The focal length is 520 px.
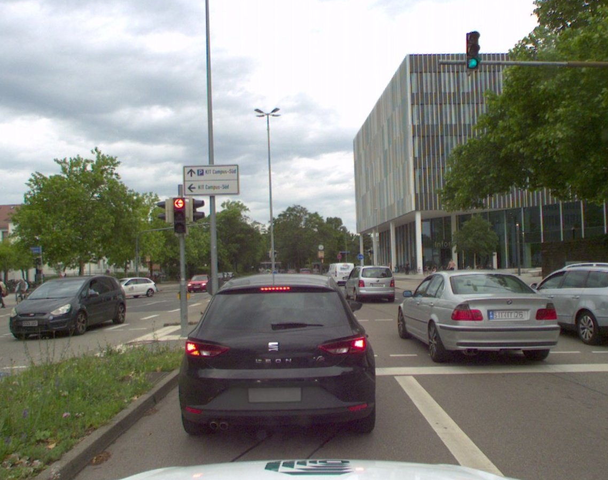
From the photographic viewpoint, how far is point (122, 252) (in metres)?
55.8

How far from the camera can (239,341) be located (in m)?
4.10

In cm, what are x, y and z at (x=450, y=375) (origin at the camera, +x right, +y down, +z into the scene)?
(196, 180, 691)

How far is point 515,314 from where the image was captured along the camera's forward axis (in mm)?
6581

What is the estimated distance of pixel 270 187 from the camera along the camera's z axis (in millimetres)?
42776

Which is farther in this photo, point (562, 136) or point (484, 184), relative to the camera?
point (484, 184)

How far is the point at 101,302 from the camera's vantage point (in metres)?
15.3

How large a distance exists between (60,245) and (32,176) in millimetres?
7562

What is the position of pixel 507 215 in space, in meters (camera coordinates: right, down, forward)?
(27.02, -3.14, 69.32)

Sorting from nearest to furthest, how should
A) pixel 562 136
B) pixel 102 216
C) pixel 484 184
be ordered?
pixel 562 136, pixel 484 184, pixel 102 216

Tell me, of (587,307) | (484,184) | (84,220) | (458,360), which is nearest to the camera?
(458,360)

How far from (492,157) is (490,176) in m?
2.33

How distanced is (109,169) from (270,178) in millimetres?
15441

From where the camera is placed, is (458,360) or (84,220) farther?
(84,220)

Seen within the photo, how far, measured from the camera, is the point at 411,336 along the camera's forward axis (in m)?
9.90

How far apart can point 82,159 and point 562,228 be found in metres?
54.2

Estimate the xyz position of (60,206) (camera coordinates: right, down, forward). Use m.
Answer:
(-20.40, -2.68, 43.20)

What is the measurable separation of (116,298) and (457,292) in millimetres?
12395

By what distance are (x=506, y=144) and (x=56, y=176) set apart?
38.5m

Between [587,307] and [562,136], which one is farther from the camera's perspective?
[562,136]

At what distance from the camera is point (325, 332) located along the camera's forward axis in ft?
14.0

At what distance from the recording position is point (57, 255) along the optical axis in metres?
41.0

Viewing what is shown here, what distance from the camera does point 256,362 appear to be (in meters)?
4.15
